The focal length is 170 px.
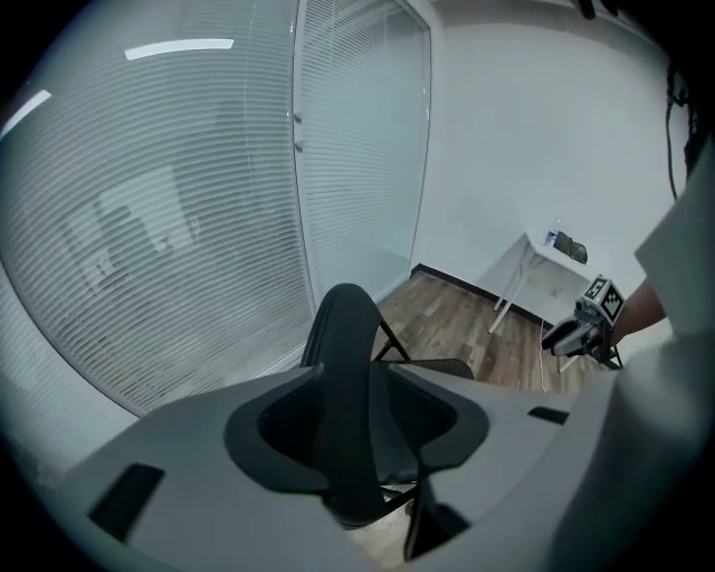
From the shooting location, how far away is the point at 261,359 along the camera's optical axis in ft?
2.66

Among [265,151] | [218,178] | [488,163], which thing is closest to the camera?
[218,178]

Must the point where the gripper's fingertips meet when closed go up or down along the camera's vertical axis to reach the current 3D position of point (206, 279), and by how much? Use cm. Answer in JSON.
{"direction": "up", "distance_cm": 7.6}

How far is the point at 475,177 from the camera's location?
1.12m

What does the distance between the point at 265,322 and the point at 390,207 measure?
1.02m

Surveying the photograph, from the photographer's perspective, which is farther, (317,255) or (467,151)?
(467,151)

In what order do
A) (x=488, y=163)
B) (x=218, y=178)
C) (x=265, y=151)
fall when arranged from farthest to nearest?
(x=488, y=163), (x=265, y=151), (x=218, y=178)

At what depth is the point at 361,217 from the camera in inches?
35.79

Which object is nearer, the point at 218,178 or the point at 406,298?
the point at 218,178

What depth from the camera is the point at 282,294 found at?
76.2 centimetres

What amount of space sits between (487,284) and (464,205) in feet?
2.67

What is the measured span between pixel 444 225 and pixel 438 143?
0.75m

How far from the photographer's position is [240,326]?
651 millimetres

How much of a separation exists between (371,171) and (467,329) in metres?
1.35

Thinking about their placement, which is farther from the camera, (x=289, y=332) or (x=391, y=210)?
(x=391, y=210)

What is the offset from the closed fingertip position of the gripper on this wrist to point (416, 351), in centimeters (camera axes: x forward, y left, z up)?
(97.6, -38.6, -39.7)

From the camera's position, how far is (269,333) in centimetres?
79.3

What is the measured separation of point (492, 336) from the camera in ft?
3.78

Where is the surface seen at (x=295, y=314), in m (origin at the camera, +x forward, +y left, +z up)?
(0.875, 0.344, -0.154)

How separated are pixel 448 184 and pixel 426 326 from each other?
1287mm

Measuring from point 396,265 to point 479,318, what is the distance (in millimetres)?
914

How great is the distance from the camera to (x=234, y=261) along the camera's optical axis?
1.754 ft

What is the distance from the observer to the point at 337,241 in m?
0.86

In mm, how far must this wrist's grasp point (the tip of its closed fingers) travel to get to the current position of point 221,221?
631

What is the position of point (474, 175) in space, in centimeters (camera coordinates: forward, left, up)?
(112.6, -98.9, 94.8)

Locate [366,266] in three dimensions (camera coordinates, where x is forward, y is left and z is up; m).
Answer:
(1.152, -0.056, 0.136)

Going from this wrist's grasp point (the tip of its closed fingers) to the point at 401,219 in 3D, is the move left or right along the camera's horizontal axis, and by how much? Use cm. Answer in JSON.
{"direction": "right", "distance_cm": 32.1}
